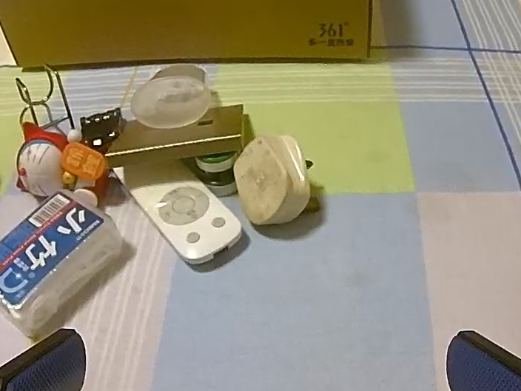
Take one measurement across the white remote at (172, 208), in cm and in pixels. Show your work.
Actual size: about 3.9 cm
Endpoints: (154, 224), (202, 184)
Apparent size = sqrt((202 - 154)^2 + (224 - 184)^2) = 62 px
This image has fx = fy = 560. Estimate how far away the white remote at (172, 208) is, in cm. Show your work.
Distance from the camera = focal length * actual size / apparent size = 560 * 3.9 / 62 = 35.2 cm
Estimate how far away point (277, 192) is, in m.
0.314
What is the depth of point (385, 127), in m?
0.392
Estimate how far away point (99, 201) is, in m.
0.363
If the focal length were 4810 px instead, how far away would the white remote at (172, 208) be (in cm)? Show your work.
Distance from the camera = focal length * actual size / apparent size = 4810 * 3.9 / 62 = 302.6 cm
